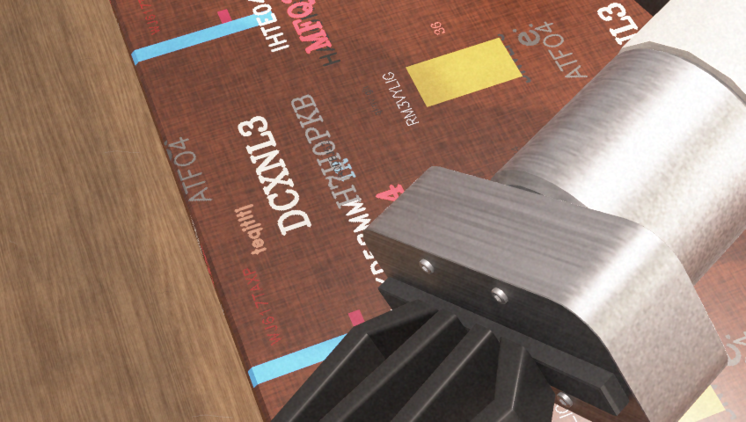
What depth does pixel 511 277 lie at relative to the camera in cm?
31.4

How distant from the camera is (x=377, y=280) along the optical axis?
526 millimetres

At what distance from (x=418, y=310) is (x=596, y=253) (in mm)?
70

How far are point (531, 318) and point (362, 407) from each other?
0.06 m

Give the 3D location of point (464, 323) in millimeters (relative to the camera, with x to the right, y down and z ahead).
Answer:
(26, 33, 348)

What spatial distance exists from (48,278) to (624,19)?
3.230ft

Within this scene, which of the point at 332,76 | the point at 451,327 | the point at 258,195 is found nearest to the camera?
the point at 451,327

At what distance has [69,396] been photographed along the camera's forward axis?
1343 mm

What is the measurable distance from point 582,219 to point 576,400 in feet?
0.18

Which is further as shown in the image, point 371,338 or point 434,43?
point 434,43

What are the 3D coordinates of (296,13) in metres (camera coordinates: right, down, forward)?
(-0.039, -0.101, 0.616)

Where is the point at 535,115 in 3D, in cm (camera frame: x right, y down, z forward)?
(7.7, -4.5, 57.4)

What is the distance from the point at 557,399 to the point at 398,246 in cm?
6.4

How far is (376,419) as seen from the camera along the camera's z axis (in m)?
0.34

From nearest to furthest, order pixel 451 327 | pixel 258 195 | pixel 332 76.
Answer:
pixel 451 327 < pixel 258 195 < pixel 332 76

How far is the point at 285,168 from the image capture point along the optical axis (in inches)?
22.11

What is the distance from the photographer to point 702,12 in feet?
1.18

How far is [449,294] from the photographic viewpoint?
35.6cm

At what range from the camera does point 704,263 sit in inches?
13.59

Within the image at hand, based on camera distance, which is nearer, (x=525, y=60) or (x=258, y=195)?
(x=258, y=195)

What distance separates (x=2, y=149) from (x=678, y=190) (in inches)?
52.46

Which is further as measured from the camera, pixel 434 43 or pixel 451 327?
pixel 434 43

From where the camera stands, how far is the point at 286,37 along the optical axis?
60.8 cm
